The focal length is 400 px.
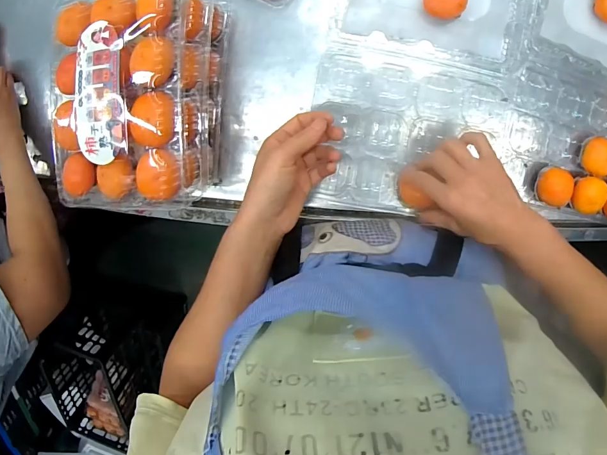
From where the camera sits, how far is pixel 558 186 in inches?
15.78

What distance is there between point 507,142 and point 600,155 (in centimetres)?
12.5

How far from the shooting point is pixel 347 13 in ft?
1.30

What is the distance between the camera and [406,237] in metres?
0.39

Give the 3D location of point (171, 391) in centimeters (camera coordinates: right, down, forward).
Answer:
(-14.2, 16.5, 36.2)

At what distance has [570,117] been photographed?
1.312ft

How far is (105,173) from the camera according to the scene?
14.32 inches

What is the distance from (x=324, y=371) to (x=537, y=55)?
0.42 meters

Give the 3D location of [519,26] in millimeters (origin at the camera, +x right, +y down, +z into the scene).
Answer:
(246, -237, 370)

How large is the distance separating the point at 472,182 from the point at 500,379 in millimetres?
210

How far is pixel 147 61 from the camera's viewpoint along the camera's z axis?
315mm

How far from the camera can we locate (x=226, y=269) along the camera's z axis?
0.35 metres

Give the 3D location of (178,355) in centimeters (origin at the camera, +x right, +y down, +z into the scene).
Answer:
(-12.7, 12.6, 36.2)

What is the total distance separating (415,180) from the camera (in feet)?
1.31

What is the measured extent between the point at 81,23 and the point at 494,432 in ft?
1.56

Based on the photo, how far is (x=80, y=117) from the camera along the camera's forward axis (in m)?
0.34
